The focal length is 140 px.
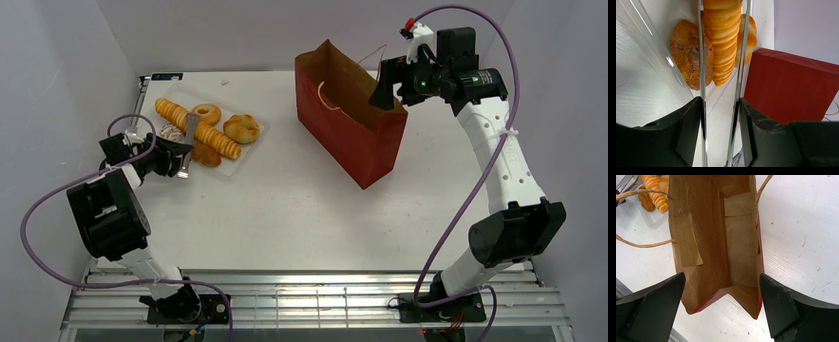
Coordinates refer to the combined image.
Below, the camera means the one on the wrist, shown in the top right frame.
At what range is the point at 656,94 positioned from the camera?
0.563 ft

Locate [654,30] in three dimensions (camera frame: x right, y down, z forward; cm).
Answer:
(-7.4, -5.7, 14.2)

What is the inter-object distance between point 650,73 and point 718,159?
0.488m

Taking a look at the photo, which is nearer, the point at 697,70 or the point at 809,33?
the point at 697,70

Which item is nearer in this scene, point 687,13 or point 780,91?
point 687,13

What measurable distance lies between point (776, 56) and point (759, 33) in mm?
101

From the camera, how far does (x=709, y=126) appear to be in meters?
0.350

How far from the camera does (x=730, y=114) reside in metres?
0.481

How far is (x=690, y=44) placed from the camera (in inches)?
6.41

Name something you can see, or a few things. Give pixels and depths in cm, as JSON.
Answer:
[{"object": "round bun", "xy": [750, 34], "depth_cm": 24.6}]

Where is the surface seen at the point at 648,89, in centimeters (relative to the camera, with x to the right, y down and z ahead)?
(-9.0, 0.6, 15.9)

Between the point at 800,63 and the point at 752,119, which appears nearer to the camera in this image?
the point at 752,119

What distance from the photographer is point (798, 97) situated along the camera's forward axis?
431 millimetres

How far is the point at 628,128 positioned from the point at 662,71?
137mm

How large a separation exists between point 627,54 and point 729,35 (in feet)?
0.398

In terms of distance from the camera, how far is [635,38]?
0.421 ft

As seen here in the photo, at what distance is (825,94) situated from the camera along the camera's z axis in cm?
38.5

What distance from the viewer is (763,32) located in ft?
1.689
